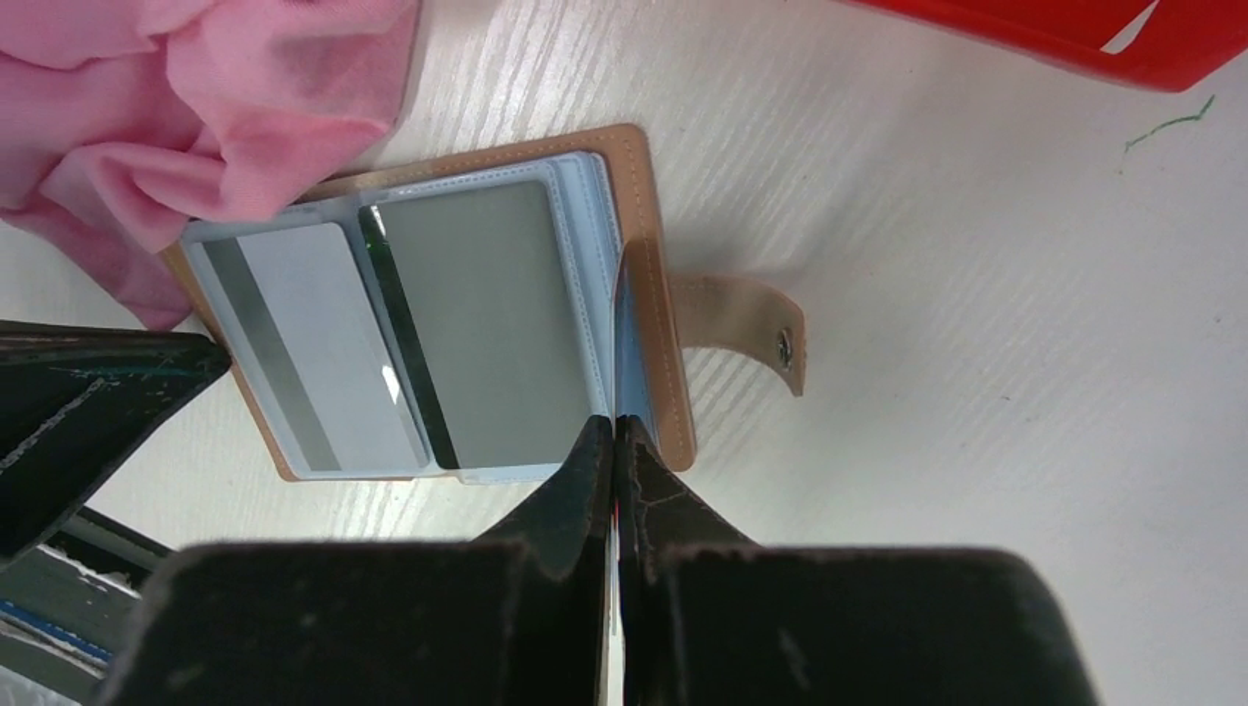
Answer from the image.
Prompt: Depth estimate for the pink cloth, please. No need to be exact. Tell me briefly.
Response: Roughly 7 in from the viewpoint.

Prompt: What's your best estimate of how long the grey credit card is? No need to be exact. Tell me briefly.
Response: Looks like 3 in.

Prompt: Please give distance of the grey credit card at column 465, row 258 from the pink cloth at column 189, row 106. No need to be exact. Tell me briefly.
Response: Approximately 3 in.

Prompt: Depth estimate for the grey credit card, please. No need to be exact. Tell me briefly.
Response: Somewhere near 7 in.

